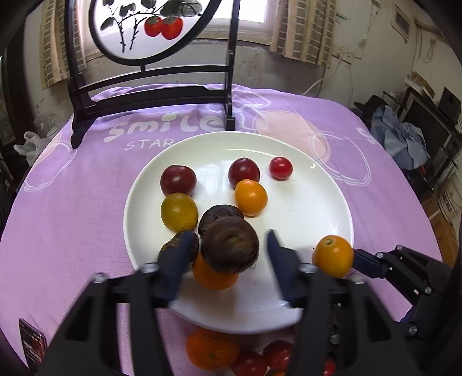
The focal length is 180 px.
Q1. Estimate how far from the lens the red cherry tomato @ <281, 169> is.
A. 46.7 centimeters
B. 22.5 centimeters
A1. B

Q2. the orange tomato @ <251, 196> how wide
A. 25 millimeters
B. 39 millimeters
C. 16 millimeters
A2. B

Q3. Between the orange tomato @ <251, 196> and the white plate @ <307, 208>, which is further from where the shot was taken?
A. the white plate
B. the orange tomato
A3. A

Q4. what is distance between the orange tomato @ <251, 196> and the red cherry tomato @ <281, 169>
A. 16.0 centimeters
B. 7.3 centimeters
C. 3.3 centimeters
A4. B

